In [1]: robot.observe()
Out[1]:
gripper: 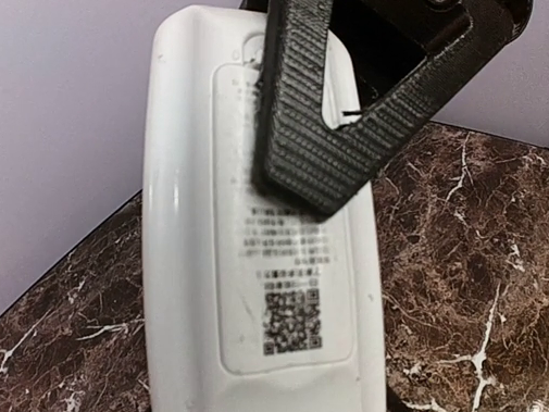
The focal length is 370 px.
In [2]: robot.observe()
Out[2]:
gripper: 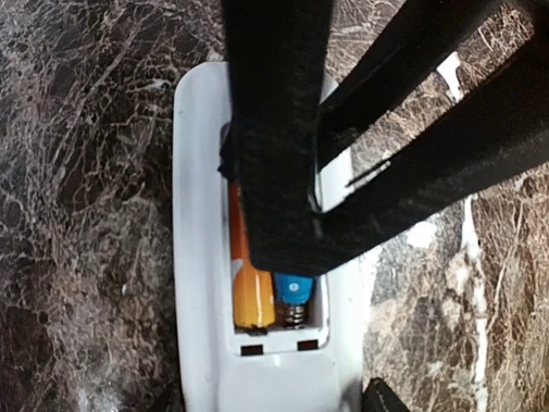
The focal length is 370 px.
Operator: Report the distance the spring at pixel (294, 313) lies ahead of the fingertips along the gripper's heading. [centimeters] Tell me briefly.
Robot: About 0.8 cm.
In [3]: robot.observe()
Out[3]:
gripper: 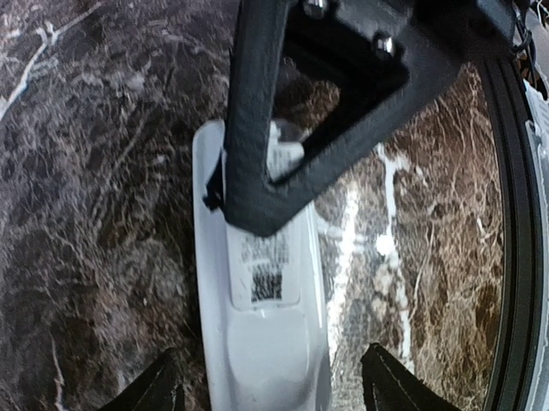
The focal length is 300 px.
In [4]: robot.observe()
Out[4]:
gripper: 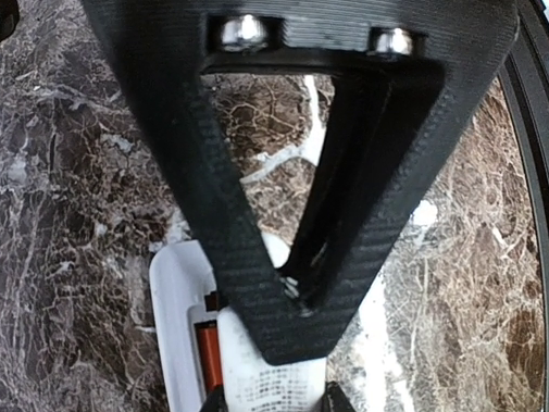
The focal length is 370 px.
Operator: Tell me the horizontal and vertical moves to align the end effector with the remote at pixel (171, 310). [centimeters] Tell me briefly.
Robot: Shift it 3.3 cm left and 1.0 cm up.
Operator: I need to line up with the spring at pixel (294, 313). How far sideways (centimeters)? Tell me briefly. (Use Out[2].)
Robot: 0.4 cm right to line up with the spring at pixel (294, 313).
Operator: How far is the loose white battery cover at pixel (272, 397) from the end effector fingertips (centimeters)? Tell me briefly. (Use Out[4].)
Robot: Something like 1.4 cm.
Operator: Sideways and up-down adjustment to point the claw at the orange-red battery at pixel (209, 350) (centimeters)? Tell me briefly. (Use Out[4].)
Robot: About 2.0 cm left and 0.1 cm up.
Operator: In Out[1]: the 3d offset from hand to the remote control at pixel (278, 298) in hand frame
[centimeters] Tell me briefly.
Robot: It needs 0.1 cm left, 4.6 cm up and 1.2 cm back.
